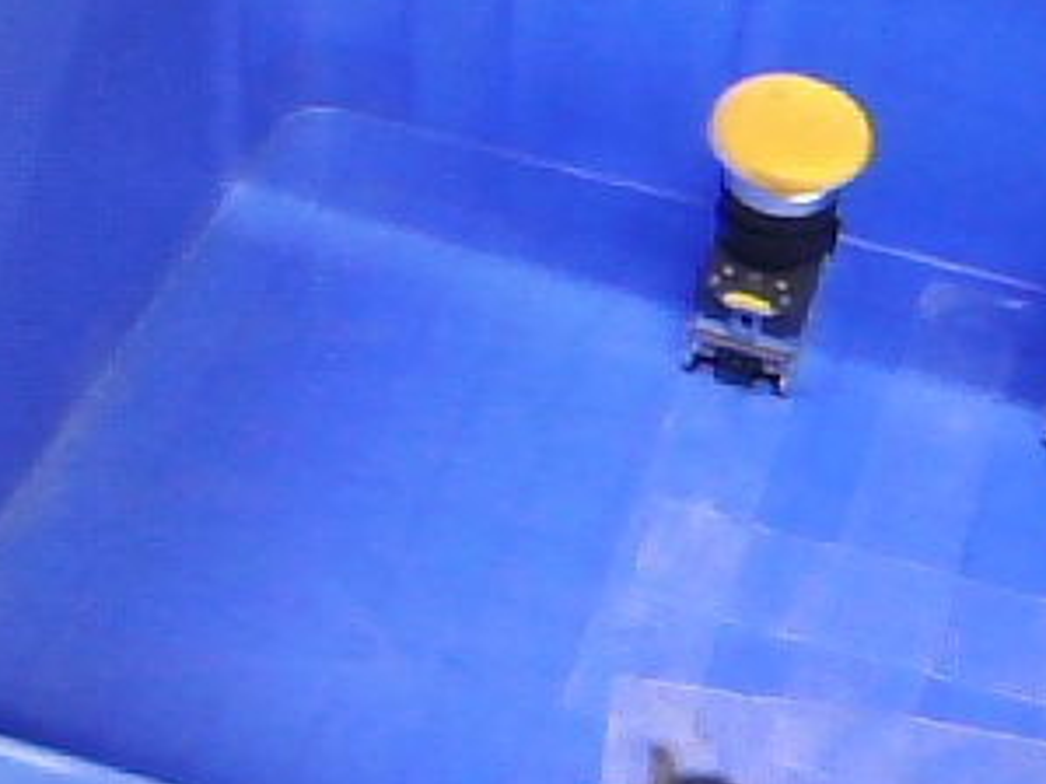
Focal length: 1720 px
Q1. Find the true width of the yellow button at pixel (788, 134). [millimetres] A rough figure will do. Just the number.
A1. 38

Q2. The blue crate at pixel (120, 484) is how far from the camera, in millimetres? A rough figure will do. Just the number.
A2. 418

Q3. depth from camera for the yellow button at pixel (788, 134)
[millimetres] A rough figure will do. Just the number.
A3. 404

